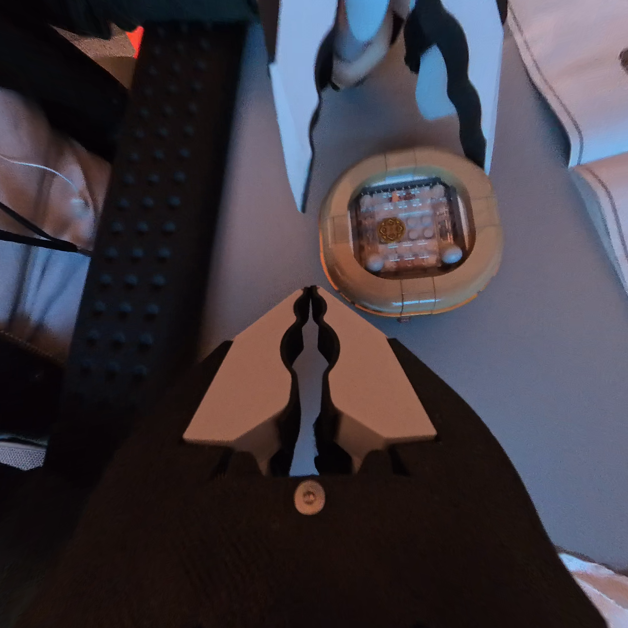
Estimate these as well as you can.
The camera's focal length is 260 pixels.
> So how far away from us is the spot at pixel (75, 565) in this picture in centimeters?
4.5 centimetres
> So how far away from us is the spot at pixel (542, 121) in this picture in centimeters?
19.4 centimetres
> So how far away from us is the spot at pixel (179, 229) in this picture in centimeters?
20.0 centimetres
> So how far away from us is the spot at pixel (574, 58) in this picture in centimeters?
19.7 centimetres
